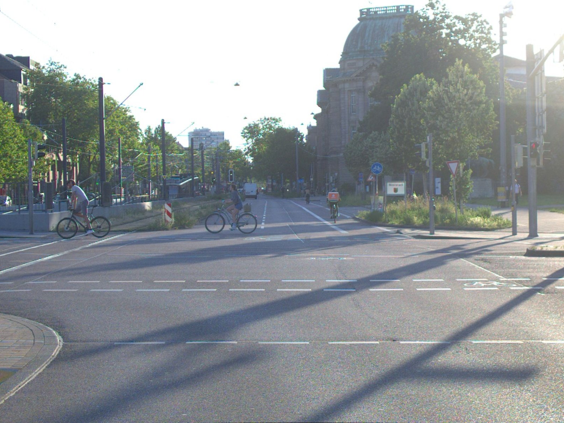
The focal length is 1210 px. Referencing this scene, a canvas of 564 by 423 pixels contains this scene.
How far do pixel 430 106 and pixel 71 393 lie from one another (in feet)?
201

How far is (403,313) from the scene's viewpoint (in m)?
14.8

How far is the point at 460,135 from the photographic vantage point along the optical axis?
55.1 metres

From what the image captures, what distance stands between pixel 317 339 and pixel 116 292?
621cm

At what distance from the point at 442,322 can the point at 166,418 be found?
6445 millimetres

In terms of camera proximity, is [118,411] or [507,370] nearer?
[118,411]

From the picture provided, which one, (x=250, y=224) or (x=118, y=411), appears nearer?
(x=118, y=411)

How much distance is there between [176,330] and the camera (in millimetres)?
13082

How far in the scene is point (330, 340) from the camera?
1224cm

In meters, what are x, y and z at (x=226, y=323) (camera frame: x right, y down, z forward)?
(-0.64, 1.27, 13.84)

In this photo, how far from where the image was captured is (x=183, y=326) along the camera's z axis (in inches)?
530

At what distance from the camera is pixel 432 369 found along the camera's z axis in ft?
33.7

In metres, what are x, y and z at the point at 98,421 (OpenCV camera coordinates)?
(-1.21, 1.37, 7.98)

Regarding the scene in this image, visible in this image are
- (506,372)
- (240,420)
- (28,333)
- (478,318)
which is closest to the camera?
(240,420)

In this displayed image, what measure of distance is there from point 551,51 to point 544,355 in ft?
98.1

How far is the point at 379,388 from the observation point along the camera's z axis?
9.29m

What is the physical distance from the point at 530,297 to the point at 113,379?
27.9 feet

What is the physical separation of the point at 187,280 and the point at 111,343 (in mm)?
8014

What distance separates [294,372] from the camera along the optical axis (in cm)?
1016

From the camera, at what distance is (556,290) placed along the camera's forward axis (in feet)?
58.9

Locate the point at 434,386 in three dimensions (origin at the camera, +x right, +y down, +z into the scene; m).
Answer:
(1.19, 1.35, 9.38)

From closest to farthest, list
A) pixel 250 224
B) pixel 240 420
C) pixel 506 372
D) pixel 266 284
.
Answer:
pixel 240 420
pixel 506 372
pixel 266 284
pixel 250 224

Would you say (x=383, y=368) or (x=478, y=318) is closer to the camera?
(x=383, y=368)
